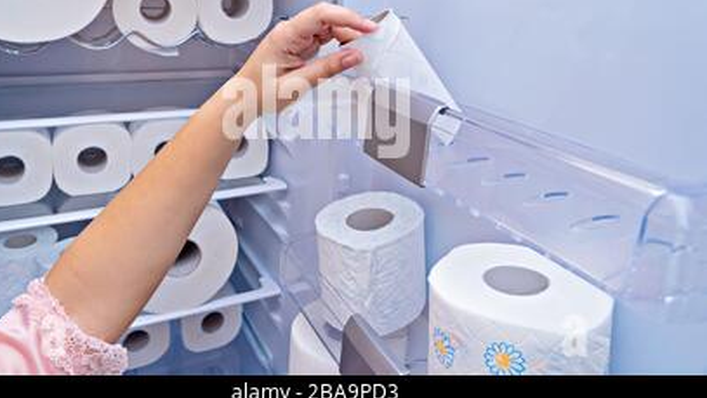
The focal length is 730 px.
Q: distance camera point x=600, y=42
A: 19.7 inches
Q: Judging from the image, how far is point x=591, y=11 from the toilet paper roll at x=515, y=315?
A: 8.4 inches
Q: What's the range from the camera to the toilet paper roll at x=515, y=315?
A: 19.4 inches
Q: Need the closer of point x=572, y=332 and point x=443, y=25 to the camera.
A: Point x=572, y=332
